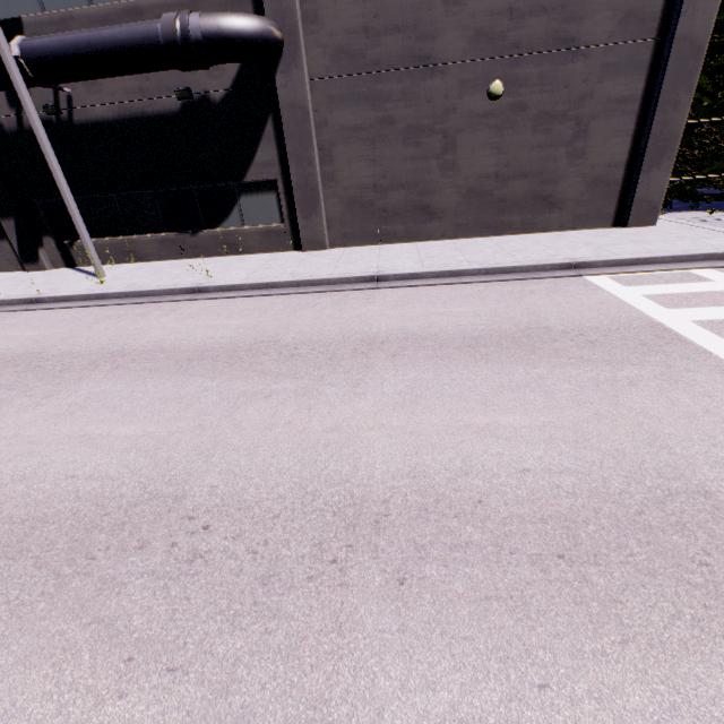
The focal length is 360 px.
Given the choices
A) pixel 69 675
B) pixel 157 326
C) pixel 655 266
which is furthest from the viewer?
pixel 655 266

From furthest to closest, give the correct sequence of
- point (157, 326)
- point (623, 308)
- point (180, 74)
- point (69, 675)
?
1. point (180, 74)
2. point (157, 326)
3. point (623, 308)
4. point (69, 675)

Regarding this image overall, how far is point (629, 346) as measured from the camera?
570 cm

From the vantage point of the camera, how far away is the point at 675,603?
2.52m

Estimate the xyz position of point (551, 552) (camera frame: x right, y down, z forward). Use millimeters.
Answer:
(1525, 1534, 2914)

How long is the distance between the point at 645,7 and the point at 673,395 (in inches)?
461

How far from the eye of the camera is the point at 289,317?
26.6 feet

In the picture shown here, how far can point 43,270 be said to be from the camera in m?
14.1

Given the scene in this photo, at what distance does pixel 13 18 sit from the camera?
1061 cm

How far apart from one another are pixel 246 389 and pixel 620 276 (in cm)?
889

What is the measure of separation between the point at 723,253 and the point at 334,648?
1192 centimetres

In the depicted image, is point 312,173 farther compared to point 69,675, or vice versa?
point 312,173

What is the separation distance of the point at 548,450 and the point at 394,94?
11.5 meters

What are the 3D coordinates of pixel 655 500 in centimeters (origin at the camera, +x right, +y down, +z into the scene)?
(264, 124, 325)

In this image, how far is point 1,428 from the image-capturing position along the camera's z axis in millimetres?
5160

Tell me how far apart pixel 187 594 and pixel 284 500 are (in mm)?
1063

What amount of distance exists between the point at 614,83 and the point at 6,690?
16226mm

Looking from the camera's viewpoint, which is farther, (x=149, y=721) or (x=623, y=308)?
(x=623, y=308)

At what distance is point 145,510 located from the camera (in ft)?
11.9

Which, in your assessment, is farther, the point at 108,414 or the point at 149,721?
the point at 108,414

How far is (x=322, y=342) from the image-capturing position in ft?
22.3

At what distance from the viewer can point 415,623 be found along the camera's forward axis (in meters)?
2.55

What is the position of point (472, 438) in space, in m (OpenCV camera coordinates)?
(1.27, 0.88, 4.16)
